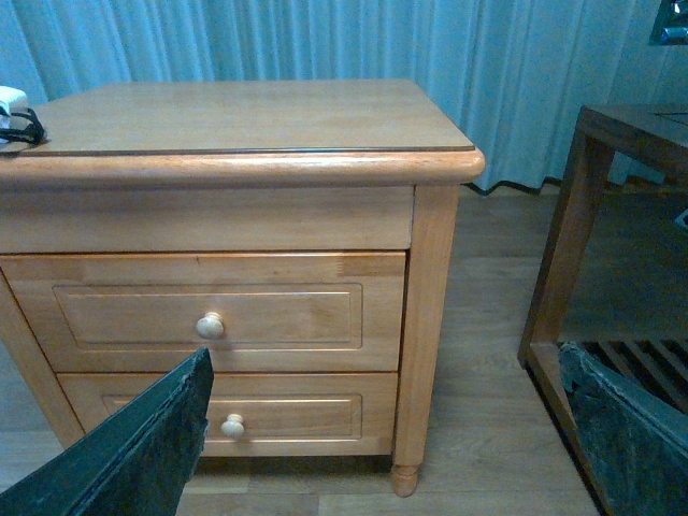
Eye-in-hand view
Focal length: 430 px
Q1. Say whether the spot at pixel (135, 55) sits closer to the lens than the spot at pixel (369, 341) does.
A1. No.

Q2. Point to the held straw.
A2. I'd need a view that shows the held straw, and this one doesn't.

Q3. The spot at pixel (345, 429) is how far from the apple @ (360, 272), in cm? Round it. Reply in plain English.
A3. I don't see the apple anywhere in the frame.

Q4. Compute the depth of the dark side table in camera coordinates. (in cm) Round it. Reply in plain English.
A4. Along the camera's viewing axis, the dark side table is 73 cm out.

